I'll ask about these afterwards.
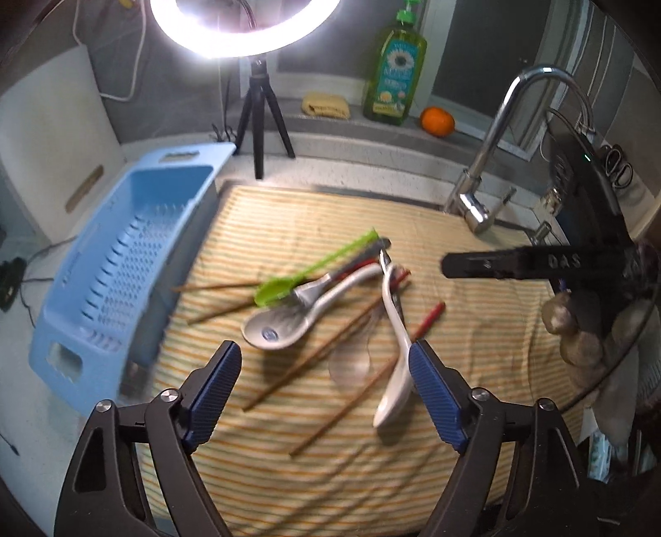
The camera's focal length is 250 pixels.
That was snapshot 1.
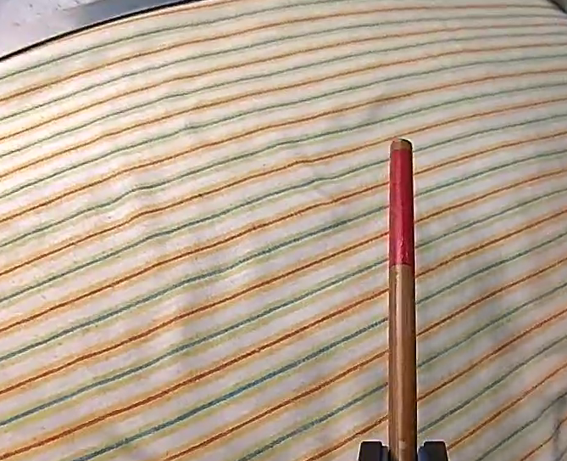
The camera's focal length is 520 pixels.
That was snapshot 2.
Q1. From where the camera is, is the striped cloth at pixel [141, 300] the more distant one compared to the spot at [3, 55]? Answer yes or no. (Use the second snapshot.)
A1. no

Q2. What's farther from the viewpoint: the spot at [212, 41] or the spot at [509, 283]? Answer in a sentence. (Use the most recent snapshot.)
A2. Ranking the spot at [212, 41] and the spot at [509, 283] by depth, the farther comes out as the spot at [212, 41].

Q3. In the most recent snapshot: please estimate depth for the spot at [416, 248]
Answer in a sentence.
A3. From where the picture was taken, the spot at [416, 248] is about 18.2 centimetres away.

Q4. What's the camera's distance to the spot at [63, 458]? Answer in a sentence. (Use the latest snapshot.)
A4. The distance between the lens and the spot at [63, 458] is 13.4 centimetres.

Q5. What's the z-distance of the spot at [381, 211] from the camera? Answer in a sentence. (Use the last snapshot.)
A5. From the lens, the spot at [381, 211] is about 18.8 centimetres away.

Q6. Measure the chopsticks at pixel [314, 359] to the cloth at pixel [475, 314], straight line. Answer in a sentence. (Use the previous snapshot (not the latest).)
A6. The actual distance between the chopsticks at pixel [314, 359] and the cloth at pixel [475, 314] is close to 19.9 centimetres.

